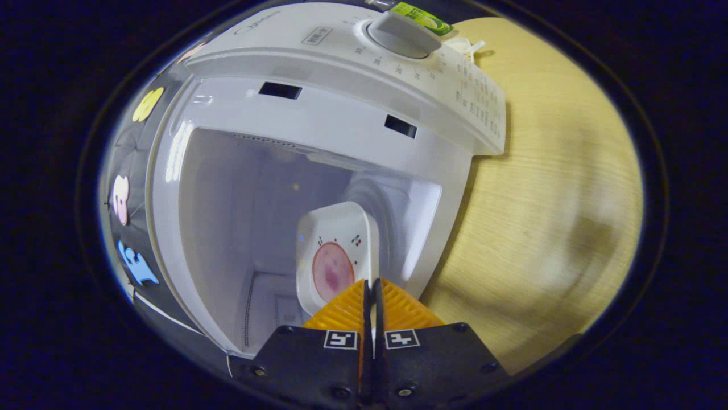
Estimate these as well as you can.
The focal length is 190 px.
real distance pixel column 396, row 168 to pixel column 458, row 211 = 10.1 centimetres.
real distance pixel column 280, row 314 to pixel column 483, row 270 = 33.1 centimetres.
real distance pixel column 385, row 296 to pixel column 381, row 124 = 12.8 centimetres.
pixel column 385, row 296 depth value = 11.1 centimetres.
camera range to pixel column 458, row 211 = 17.2 centimetres.
